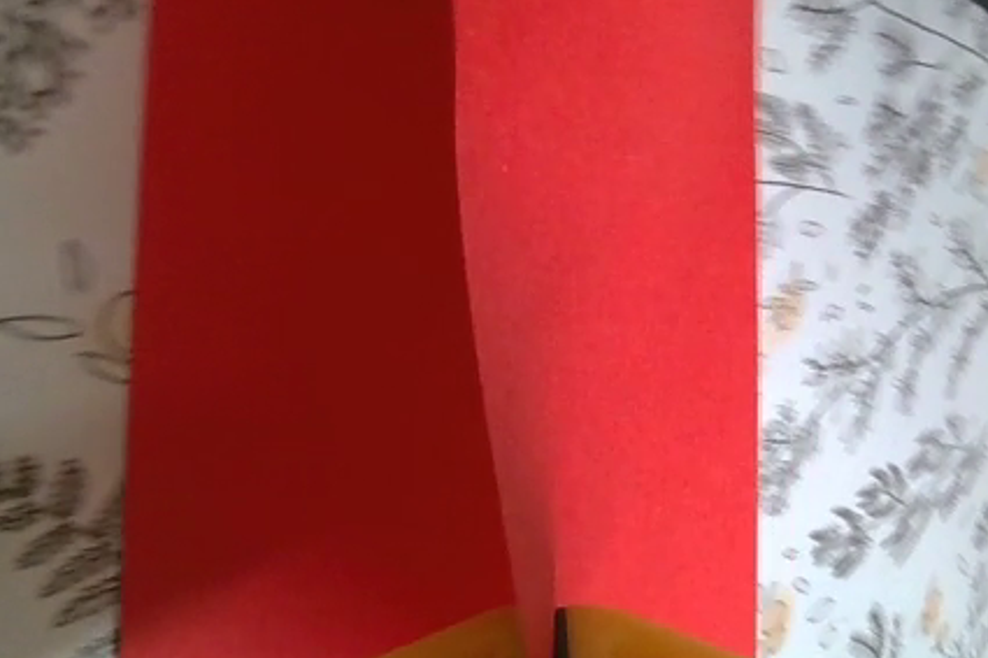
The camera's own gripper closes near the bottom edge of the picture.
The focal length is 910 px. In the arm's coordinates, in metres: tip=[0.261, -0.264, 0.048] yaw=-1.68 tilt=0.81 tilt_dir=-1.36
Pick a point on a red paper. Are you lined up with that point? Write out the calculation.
Red paper: pixel (321, 510)
Going straight down, the gripper lands at: (380, 545)
Offset right in the image ≈ -0.007 m
Offset up in the image ≈ 0.007 m
Image right, in the arm's axes = (cos(yaw), sin(yaw)) = (cos(-1.68), sin(-1.68)) = (-0.109, -0.994)
Image up, in the arm's axes = (-sin(yaw), cos(yaw)) = (0.994, -0.109)
Move = offset right * image right + offset up * image up = -0.007 * (-0.109, -0.994) + 0.007 * (0.994, -0.109) = (0.008, 0.006) m
Goal = tip + move = (0.261, -0.264) + (0.008, 0.006) = (0.269, -0.258) m
Distance to move = sqrt(0.008^2 + 0.006^2) = 0.010 m
Lined up (within 0.02 m)? 0.010 < 0.02, so yes
